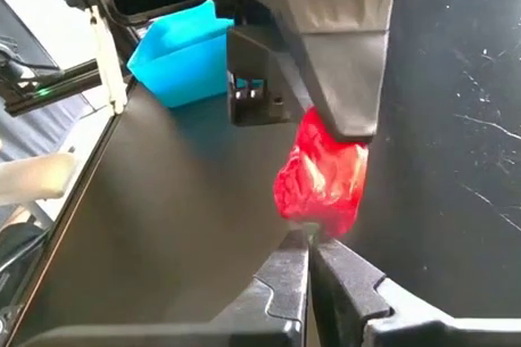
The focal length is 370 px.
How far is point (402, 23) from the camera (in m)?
0.401
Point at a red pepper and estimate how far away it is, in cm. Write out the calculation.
Position in the image: (321, 176)
Endpoints: (288, 158), (362, 191)
Span in the image = √((362 − 288)² + (191 − 158)²) = 81 px
True span ≈ 2.2 cm
Distance from the camera = focal length × true span ÷ span in the image = 370 × 2.2 ÷ 81 = 10.0 cm
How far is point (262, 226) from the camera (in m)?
0.281
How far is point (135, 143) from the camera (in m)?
0.434
